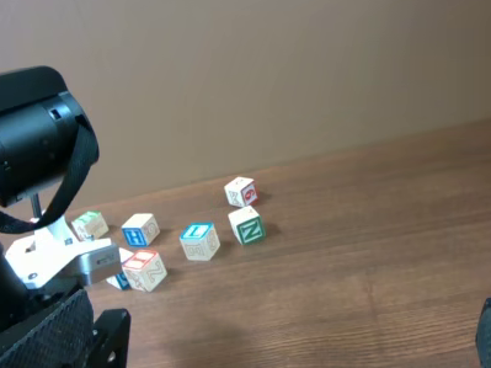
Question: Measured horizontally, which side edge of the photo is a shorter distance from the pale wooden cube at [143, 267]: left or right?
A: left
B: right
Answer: A

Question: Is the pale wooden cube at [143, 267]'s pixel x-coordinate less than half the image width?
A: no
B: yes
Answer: B

